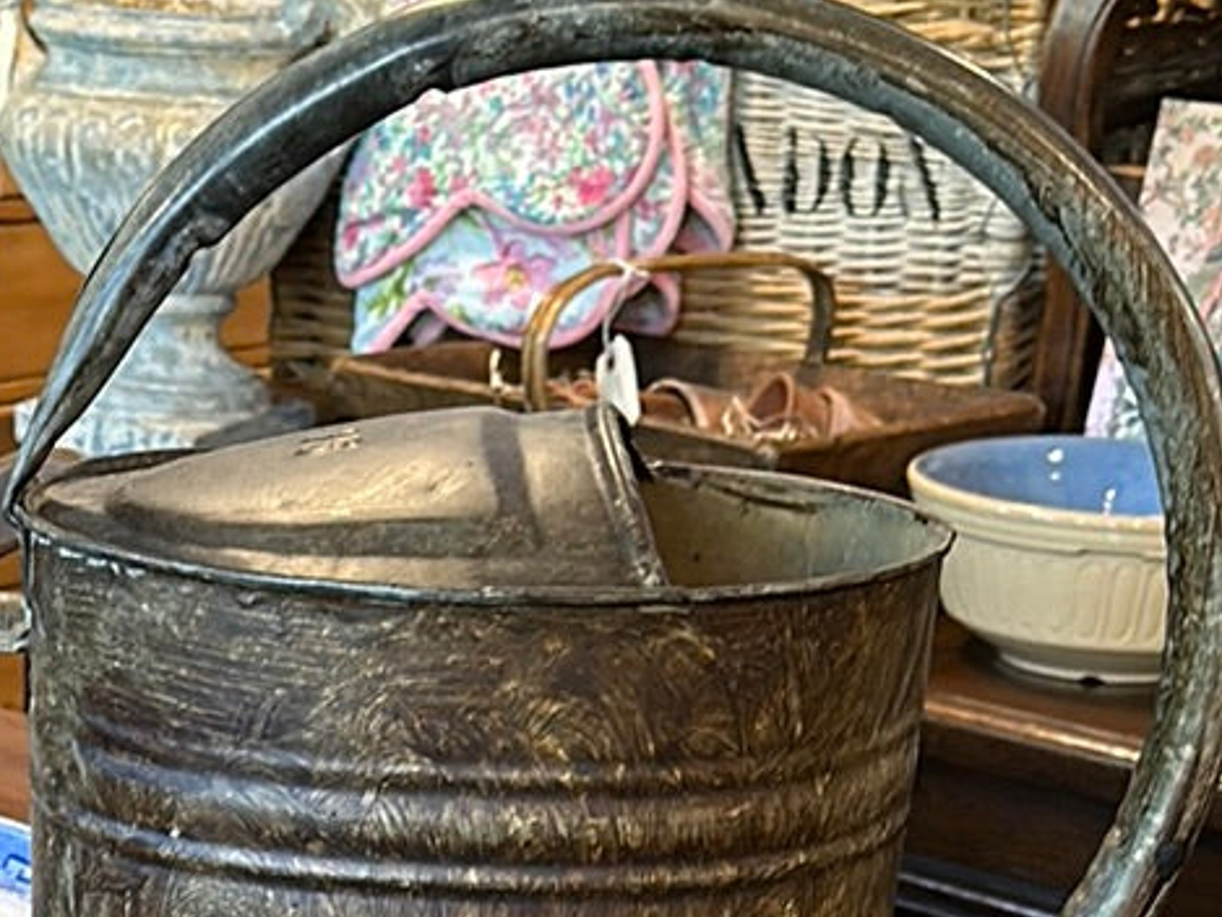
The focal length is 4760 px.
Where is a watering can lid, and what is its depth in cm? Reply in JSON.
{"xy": [386, 504], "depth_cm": 138.6}
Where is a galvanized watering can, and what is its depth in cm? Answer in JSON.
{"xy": [290, 782], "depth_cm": 133.9}
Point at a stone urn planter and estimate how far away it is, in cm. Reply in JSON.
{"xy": [126, 134], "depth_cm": 262.9}
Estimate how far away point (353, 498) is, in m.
1.39
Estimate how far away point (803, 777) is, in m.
1.35
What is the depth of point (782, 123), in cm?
284.4
